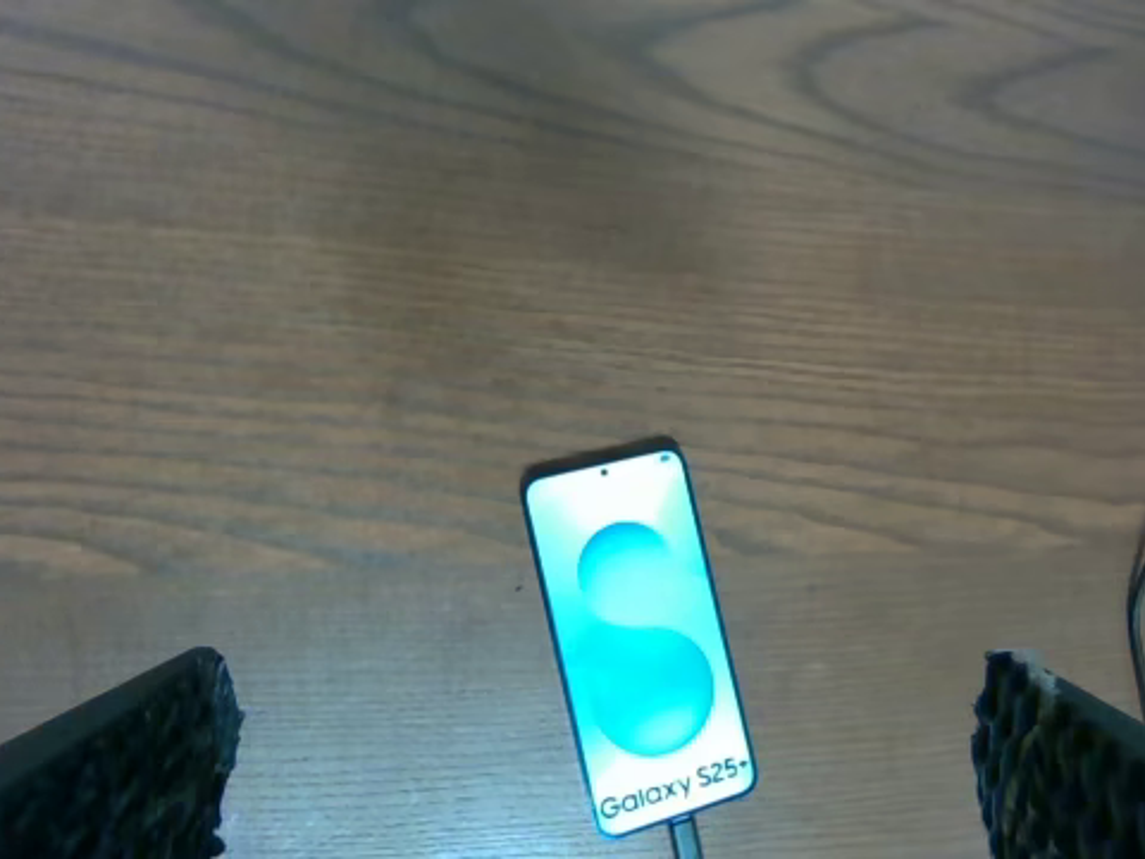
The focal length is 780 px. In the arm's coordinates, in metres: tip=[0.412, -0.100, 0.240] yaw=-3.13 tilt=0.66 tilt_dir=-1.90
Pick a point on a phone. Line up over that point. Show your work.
Phone: pixel (611, 516)
Spot straight below the gripper: (472, 597)
Error right in the picture ≈ 0.057 m
Error up in the picture ≈ 0.035 m
Picture right, in the arm's axes = (cos(yaw), sin(yaw)) = (cos(-3.13), sin(-3.13)) = (-1.000, -0.012)
Picture up, in the arm's axes = (-sin(yaw), cos(yaw)) = (0.012, -1.000)
Move = error right × picture right + error up × picture up = 0.057 × (-1.000, -0.012) + 0.035 × (0.012, -1.000) = (-0.057, -0.036) m
New position = tip + move = (0.412, -0.100) + (-0.057, -0.036) = (0.355, -0.136) m
Length of the move = √((-0.057)² + (-0.036)²) = 0.067 m
Lined up before moving (within 0.02 m)? 0.067 ≥ 0.02, so no
